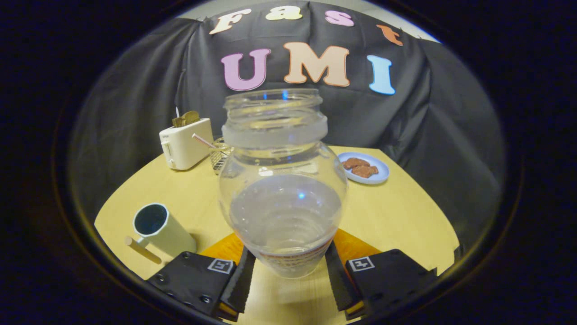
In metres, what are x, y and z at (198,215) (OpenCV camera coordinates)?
(-0.208, 0.119, 0.267)

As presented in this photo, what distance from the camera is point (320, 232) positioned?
0.067m

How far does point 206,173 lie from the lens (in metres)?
0.427

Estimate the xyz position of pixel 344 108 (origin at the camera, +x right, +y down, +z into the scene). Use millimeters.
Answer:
(280, -371, 699)

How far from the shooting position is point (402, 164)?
0.723 metres

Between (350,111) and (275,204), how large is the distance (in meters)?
0.805

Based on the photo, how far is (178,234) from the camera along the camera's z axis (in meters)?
0.145

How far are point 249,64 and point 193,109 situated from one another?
21.94 inches

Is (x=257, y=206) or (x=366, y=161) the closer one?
(x=257, y=206)

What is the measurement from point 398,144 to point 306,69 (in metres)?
0.696

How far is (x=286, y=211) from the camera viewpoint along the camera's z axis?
0.062m

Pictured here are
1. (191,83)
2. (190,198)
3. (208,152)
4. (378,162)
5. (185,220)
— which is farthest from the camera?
(191,83)

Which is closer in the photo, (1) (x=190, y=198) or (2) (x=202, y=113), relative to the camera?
(1) (x=190, y=198)

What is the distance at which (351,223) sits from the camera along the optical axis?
0.272 meters

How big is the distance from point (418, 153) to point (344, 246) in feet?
3.118

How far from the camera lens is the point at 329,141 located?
2.653 feet

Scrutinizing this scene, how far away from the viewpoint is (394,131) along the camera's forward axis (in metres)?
0.666
